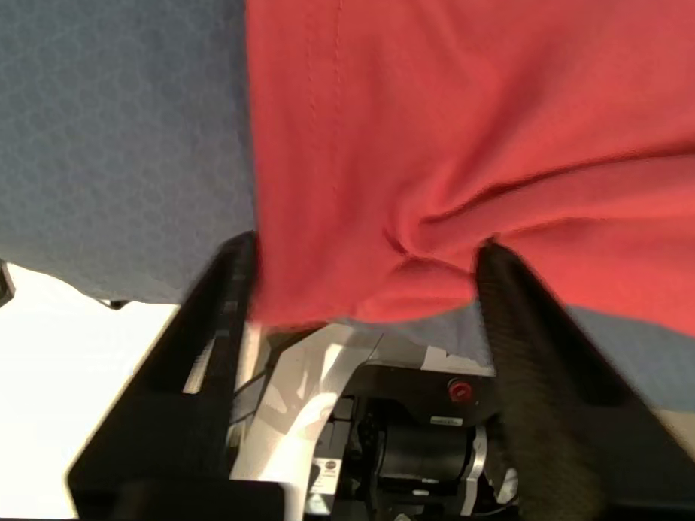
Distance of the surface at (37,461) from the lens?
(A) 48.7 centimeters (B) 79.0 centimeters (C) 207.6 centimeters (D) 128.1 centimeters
(B)

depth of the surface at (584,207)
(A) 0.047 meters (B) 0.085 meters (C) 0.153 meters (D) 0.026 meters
(C)

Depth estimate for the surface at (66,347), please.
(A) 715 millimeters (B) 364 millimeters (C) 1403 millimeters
(A)

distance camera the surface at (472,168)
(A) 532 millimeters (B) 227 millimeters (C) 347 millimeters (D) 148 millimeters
(D)

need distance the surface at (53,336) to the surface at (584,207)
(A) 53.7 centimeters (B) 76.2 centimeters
(B)

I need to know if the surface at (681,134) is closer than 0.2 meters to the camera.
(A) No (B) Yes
(B)

